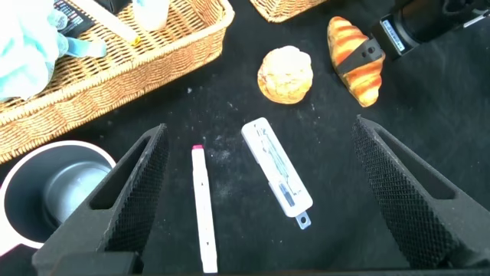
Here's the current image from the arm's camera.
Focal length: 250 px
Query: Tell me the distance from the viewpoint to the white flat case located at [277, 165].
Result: It's about 30.5 cm away.
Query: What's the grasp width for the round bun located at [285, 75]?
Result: Close to 7.3 cm.
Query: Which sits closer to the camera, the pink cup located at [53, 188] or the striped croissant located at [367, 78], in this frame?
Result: The pink cup is closest.
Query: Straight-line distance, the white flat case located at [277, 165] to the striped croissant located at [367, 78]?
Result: ~20.0 cm
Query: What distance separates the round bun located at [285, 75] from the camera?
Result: Maybe 31.3 cm.
